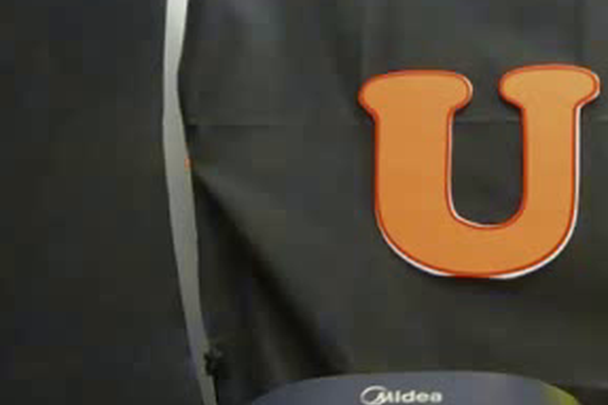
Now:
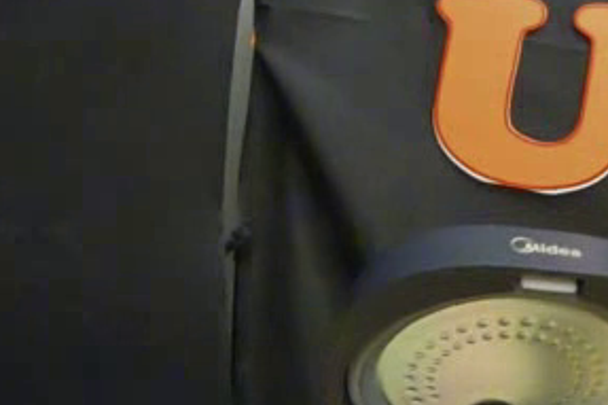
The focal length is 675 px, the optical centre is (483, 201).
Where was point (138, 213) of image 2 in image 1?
[105, 343]
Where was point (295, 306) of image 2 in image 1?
out of view
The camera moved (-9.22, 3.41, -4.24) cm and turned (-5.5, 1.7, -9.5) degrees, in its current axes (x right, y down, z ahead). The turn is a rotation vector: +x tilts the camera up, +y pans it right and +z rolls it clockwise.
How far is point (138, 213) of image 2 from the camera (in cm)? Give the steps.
Same point in image 1: (105, 343)
Lens distortion: too large to triangulate
Depth by eye ≈ 84.9 cm
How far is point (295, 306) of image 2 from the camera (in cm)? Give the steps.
Same point in image 1: out of view, so can't triangulate
Depth by eye ≈ 100.5 cm
